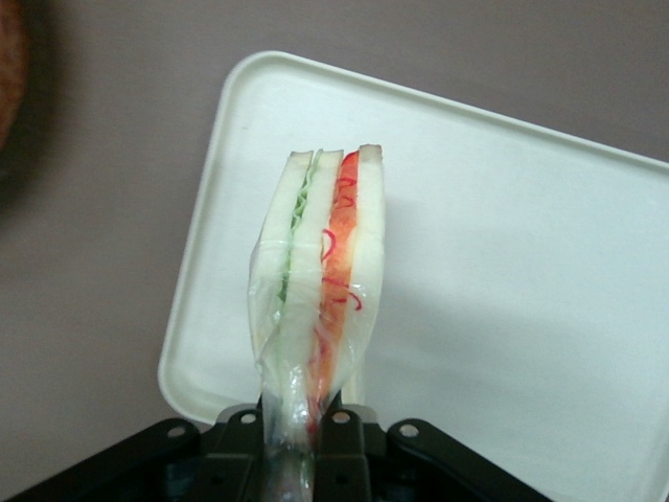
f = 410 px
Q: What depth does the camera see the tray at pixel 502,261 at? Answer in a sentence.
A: The image puts the tray at pixel 502,261 at a depth of 284 mm.
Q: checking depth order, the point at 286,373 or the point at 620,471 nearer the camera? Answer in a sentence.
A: Of the point at 286,373 and the point at 620,471, the lower depth value goes to the point at 286,373.
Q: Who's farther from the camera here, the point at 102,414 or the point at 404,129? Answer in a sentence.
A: Comparing the point at 404,129 and the point at 102,414, the more distant object is the point at 102,414.
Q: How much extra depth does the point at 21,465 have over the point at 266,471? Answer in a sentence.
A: The depth offset of the point at 21,465 relative to the point at 266,471 is 212 mm.
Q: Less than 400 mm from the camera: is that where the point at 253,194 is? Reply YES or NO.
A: YES
